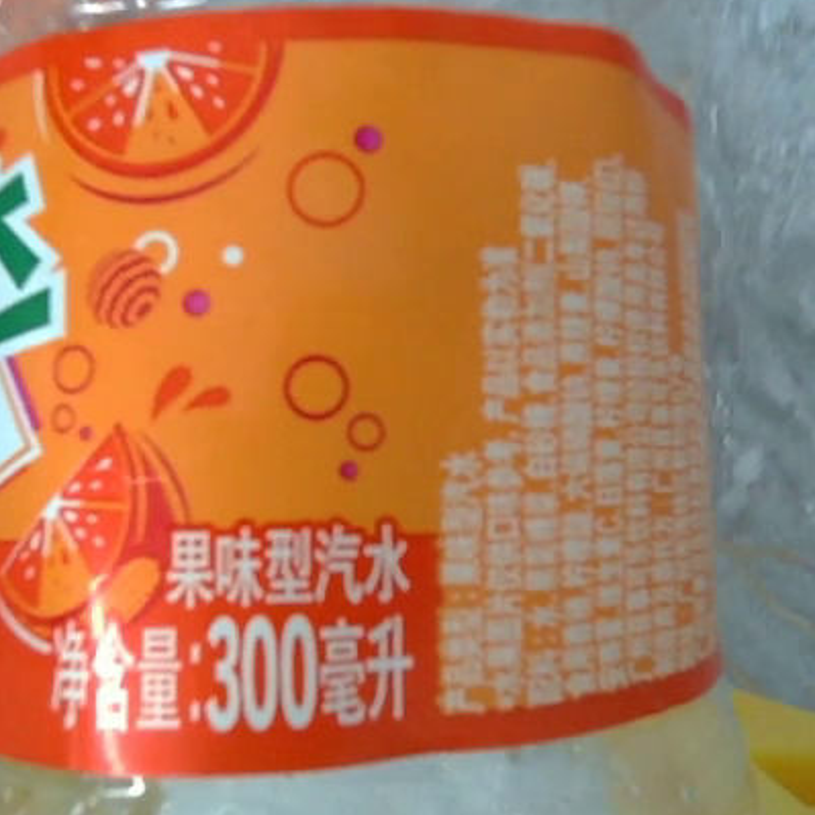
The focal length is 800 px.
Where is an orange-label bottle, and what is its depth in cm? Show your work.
Location: (336, 476)
Edge pixels: (304, 11), (343, 763)
Size in the image = √((343 − 304)² + (763 − 11)²) = 753 px
Actual size ≈ 5.5 cm
Depth = focal length × actual size ÷ size in the image = 800 × 5.5 ÷ 753 = 5.8 cm
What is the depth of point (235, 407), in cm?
5.6
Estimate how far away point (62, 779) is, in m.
0.056
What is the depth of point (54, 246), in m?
0.060
